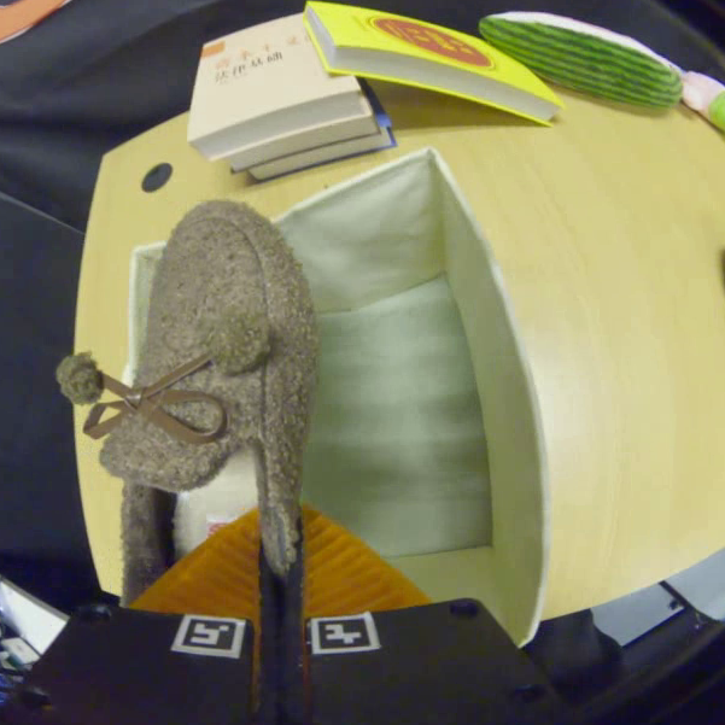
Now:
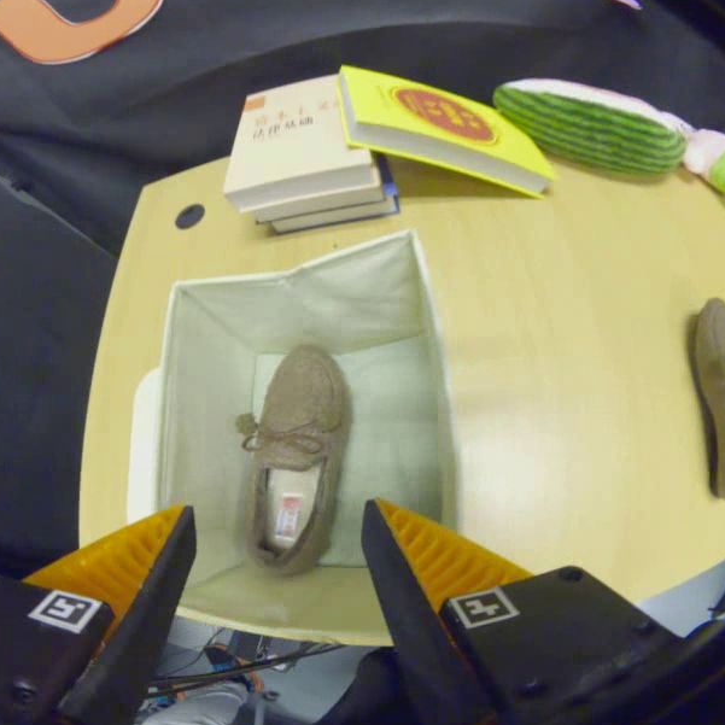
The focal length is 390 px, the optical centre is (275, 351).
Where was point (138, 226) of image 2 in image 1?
[101, 196]
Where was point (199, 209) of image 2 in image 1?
[166, 168]
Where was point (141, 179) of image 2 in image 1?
[100, 148]
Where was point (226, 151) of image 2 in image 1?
[187, 102]
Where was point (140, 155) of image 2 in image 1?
[94, 122]
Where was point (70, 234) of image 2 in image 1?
[36, 219]
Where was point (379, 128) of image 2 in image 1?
[363, 51]
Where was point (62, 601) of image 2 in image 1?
on the gripper
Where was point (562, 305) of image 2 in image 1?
[594, 240]
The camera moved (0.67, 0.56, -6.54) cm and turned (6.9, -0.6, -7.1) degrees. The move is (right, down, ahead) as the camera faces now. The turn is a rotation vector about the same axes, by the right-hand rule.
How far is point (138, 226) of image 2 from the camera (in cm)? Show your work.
Match in image 1: (101, 196)
Lens distortion: too large to triangulate
Estimated depth ≈ 64.8 cm
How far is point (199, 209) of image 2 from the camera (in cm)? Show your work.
Match in image 1: (166, 168)
Lens distortion: too large to triangulate
Estimated depth ≈ 59.7 cm
